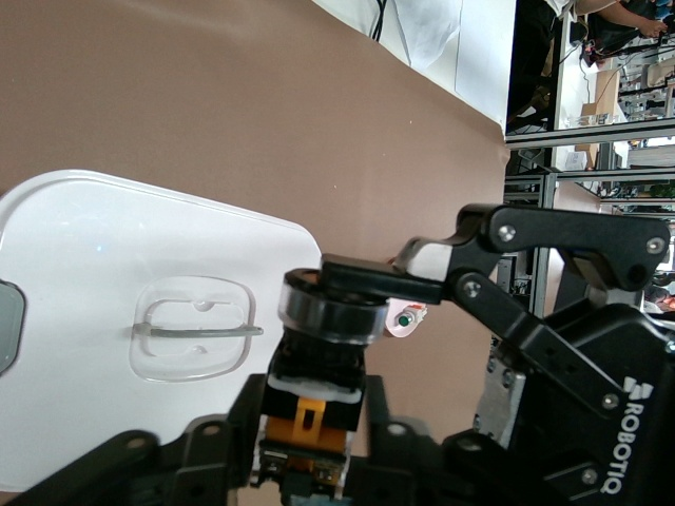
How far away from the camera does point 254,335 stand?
0.429m

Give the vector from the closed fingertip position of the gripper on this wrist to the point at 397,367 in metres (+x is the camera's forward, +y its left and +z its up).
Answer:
(0.785, -0.141, -0.193)

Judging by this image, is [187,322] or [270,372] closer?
[270,372]

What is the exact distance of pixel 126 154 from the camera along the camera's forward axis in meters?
0.462

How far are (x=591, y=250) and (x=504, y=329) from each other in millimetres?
44

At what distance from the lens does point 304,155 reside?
673 mm

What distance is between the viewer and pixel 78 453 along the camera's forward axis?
31.0 centimetres

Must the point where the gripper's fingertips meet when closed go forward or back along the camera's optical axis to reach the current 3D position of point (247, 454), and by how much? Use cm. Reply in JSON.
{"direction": "back", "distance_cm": 3.5}

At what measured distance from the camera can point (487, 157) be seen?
4.137 feet

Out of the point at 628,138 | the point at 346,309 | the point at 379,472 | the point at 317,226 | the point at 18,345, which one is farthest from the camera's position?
the point at 628,138

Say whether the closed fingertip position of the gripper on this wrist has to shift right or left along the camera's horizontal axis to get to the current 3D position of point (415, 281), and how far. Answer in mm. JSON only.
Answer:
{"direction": "right", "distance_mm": 35}

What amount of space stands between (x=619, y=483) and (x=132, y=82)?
53.9 cm

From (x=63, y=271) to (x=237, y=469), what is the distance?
0.805 ft

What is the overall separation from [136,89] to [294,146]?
250mm

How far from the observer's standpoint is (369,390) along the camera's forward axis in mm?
146

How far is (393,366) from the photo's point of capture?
0.940 m

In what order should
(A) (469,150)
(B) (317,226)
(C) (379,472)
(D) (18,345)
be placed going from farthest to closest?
(A) (469,150) → (B) (317,226) → (D) (18,345) → (C) (379,472)

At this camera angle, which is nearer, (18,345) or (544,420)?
(544,420)

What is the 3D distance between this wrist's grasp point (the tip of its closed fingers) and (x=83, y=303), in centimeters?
23.0

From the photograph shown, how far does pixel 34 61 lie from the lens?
1.287ft

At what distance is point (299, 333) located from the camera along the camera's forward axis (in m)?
0.119

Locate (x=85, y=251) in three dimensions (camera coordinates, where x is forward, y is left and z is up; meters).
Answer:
(0.301, 0.189, 0.005)

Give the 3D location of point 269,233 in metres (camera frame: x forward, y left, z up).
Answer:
(0.435, 0.076, 0.026)

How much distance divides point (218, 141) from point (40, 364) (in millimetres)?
356

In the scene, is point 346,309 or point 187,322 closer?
point 346,309

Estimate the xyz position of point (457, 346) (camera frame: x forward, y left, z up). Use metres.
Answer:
(1.197, -0.341, -0.261)

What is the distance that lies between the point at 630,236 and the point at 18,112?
1.618 ft
